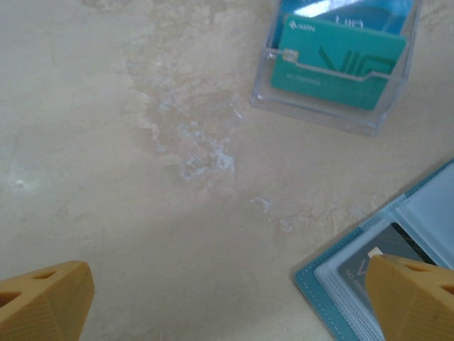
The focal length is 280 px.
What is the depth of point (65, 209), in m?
0.20
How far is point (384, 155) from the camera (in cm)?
21.5
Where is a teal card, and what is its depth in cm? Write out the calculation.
Position in the image: (345, 50)
Edges: (279, 47), (389, 74)
Size in the image = sqrt((389 - 279)^2 + (74 - 47)^2) = 113 px
True size ≈ 8.3 cm
Distance from the camera = focal length * true size / size in the image = 280 * 8.3 / 113 = 20.6 cm
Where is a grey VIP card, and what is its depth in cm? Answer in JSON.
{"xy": [393, 241], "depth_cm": 18.0}
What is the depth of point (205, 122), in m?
0.23
